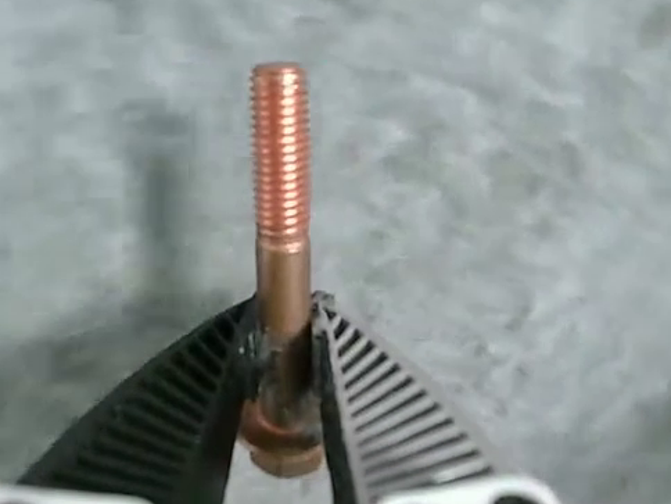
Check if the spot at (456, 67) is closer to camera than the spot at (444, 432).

No

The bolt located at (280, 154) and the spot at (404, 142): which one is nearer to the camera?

The bolt located at (280, 154)

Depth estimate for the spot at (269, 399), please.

127 millimetres

